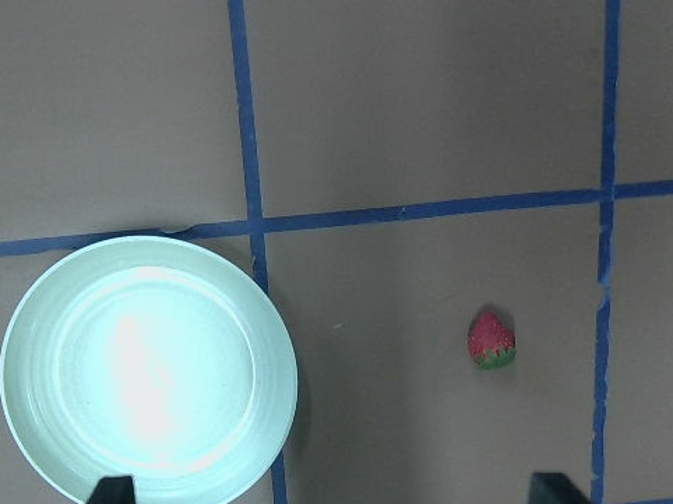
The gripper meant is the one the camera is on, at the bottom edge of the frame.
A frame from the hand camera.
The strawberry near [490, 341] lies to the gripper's right.
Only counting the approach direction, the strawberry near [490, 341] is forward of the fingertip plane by 286 millimetres.
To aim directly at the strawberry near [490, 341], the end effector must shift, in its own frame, down.
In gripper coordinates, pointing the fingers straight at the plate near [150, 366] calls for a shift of 111 millimetres left and 45 millimetres down.
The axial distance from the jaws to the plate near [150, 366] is 290 millimetres.
